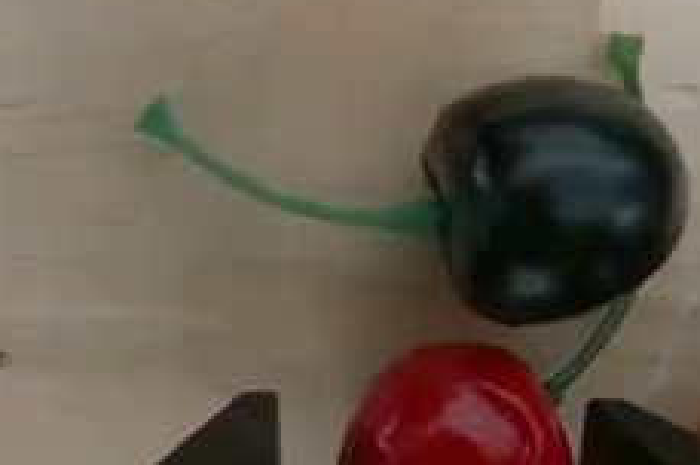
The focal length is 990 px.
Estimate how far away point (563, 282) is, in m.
0.10
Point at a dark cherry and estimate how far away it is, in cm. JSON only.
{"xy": [557, 197], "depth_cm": 9.3}
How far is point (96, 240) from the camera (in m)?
0.12
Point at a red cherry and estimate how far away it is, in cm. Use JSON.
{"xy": [456, 457], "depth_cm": 10.0}
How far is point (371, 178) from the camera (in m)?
0.11
